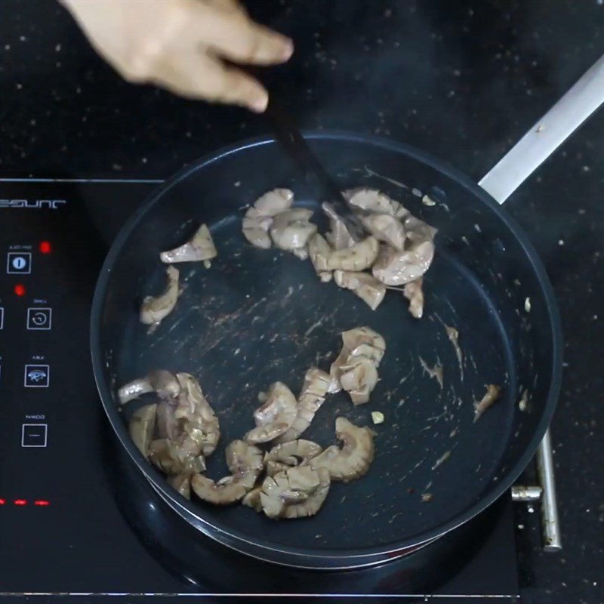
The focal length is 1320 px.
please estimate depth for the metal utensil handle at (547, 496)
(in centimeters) Roughly 78.9 centimeters from the viewpoint.
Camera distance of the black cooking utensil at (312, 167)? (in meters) 0.863 meters from the camera.
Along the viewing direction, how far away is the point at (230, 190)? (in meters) 0.895 meters.
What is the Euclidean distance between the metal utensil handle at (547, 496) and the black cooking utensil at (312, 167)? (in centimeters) Around 25.8 centimeters, point to point.
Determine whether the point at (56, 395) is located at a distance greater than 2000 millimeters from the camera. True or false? False.
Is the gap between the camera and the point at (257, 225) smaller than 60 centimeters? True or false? False.
